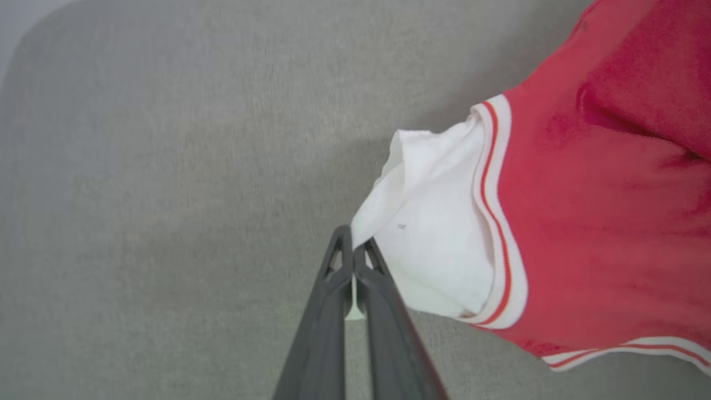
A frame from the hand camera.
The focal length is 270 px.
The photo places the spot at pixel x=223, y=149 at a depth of 20.6 cm.
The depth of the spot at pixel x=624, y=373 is 18.4 cm.
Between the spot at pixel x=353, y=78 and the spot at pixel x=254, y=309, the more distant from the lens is the spot at pixel x=353, y=78.
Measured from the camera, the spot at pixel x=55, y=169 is 20.8 cm away.
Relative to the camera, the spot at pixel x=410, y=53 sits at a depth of 23.4 cm.
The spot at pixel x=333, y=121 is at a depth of 21.3 cm.
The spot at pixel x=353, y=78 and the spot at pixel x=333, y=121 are 4.5 cm apart.
